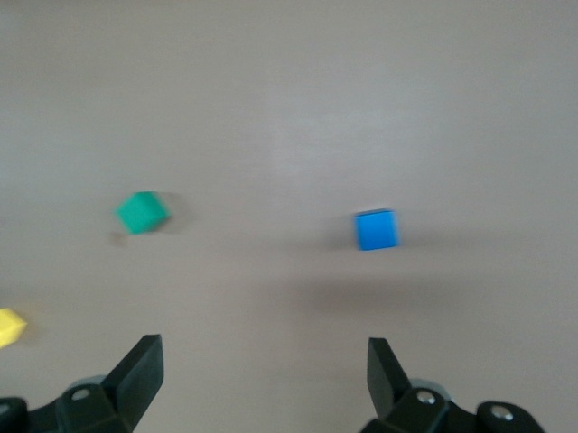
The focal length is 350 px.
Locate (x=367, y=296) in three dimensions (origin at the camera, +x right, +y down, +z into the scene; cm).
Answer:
(11.5, 12.0, 53.2)

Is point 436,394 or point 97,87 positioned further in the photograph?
point 97,87

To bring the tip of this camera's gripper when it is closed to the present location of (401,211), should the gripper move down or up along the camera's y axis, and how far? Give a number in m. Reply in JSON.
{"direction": "up", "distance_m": 0.069}

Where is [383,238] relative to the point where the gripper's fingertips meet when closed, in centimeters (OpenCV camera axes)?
(13.5, -3.2, 30.7)

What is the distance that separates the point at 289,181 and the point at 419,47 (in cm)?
26.0

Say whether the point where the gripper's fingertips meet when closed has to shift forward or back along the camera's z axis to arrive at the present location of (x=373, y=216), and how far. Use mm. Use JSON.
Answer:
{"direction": "forward", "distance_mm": 306}

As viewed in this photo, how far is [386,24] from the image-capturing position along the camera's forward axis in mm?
483

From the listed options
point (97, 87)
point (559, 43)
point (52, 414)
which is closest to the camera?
point (52, 414)

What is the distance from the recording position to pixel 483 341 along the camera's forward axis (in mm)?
510

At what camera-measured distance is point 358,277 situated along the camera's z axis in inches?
20.91

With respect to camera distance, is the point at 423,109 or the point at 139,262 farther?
the point at 139,262

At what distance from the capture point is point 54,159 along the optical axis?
600mm

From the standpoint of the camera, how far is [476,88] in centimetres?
47.2

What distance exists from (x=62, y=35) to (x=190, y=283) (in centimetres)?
46.0

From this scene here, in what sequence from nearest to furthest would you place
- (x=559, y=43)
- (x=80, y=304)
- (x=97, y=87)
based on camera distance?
(x=559, y=43), (x=97, y=87), (x=80, y=304)

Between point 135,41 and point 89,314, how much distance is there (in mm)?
474

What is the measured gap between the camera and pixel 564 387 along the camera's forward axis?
49.8 centimetres

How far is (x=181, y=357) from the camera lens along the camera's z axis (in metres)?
0.602

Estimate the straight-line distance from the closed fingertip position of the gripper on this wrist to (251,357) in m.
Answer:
0.453

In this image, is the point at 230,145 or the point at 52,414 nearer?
the point at 52,414

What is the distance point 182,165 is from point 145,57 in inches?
7.09

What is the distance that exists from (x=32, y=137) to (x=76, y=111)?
10.1cm

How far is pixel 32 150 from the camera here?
606 millimetres

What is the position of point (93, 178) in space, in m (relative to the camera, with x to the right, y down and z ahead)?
(-0.337, -0.068, 0.591)

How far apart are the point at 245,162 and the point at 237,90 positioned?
10.9 cm

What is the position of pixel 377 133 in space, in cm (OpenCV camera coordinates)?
(12.4, -12.1, 50.1)

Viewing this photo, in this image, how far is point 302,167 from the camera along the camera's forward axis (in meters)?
0.526
